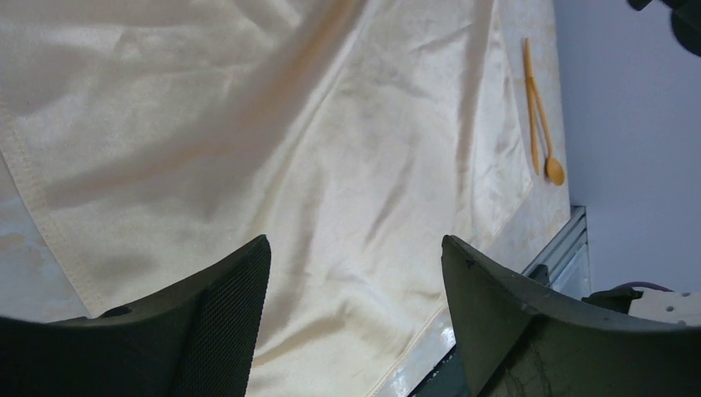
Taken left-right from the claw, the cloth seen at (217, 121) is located 3.2 inches to the left.
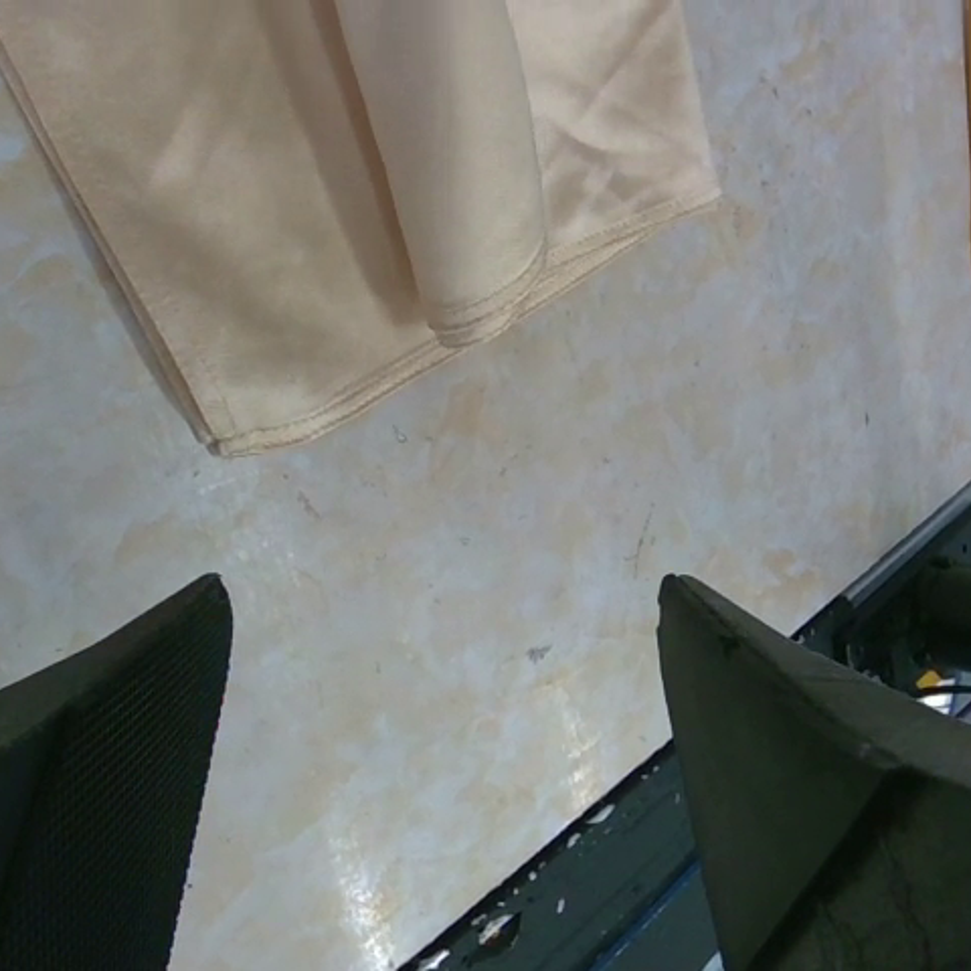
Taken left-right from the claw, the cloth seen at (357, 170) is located 1.0 inches to the left.
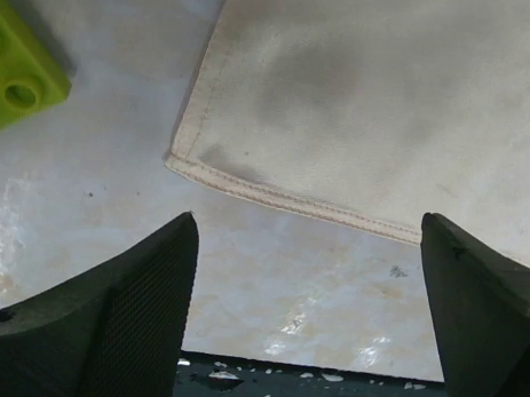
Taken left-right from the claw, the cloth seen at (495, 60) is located 2.7 inches to the right.
